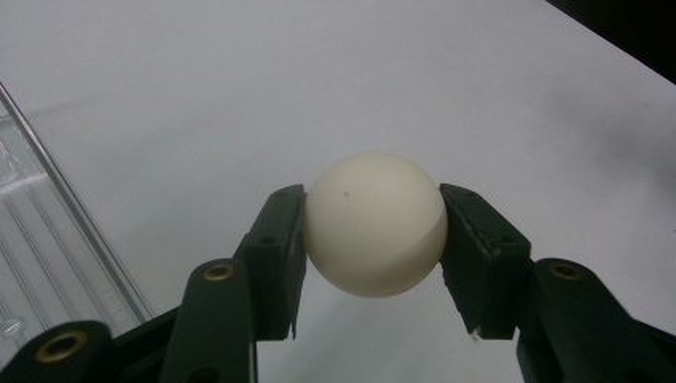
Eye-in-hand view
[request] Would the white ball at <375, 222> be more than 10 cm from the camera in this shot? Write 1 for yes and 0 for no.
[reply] 0
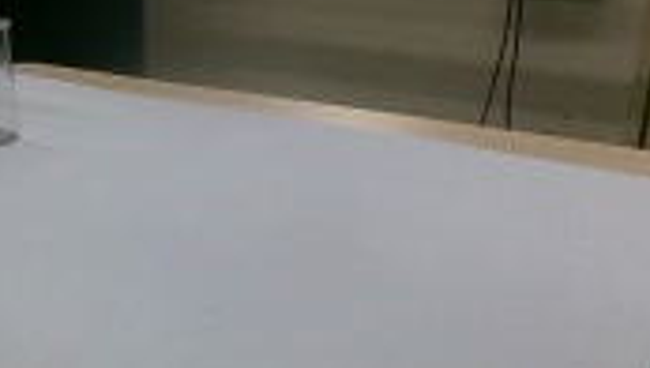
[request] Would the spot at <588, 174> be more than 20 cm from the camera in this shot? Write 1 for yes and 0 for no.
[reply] 1
